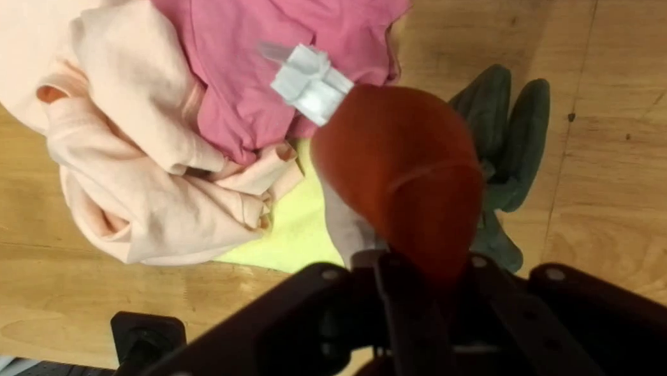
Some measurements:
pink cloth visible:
Yes.
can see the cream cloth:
Yes.
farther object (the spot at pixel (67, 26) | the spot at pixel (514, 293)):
The spot at pixel (67, 26).
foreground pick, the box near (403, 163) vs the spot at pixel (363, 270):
No box visible.
